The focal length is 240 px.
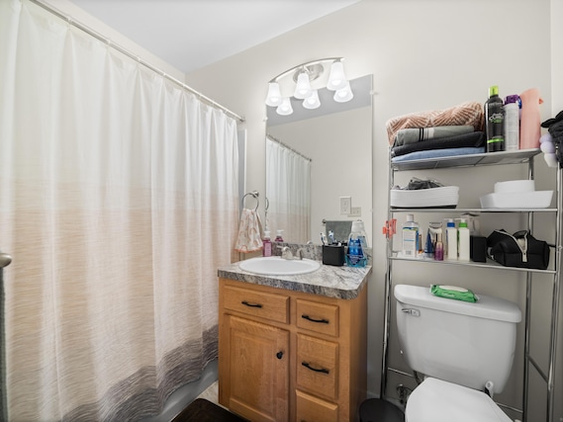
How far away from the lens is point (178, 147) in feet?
4.80

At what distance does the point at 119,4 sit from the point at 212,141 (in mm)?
987

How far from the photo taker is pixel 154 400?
1264 mm

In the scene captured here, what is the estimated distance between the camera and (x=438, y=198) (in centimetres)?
106

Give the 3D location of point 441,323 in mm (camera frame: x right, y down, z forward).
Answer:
(714, 504, 1067)

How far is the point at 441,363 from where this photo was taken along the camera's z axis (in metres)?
1.07

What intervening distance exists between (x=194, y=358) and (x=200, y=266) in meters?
0.59

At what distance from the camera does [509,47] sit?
1.17 meters

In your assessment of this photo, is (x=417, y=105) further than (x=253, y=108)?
No

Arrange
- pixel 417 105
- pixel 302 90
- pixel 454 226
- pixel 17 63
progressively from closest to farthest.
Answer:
pixel 17 63, pixel 454 226, pixel 417 105, pixel 302 90

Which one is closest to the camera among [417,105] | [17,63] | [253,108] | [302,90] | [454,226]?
[17,63]

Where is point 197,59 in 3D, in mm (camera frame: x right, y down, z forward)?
(-728, -1305, 2028)

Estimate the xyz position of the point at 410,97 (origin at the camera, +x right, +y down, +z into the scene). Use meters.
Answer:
(0.73, -0.65, 1.36)

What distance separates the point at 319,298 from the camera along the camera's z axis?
1.10 meters

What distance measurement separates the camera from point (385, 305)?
4.02 ft

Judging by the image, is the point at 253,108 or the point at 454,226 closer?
the point at 454,226

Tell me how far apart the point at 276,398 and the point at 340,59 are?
1997mm

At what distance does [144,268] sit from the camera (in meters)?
1.26

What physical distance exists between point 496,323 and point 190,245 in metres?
1.57

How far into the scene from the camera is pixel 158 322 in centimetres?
131

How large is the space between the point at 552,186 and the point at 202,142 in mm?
1870

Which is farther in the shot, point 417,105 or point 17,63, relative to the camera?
point 417,105

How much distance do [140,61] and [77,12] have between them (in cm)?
79
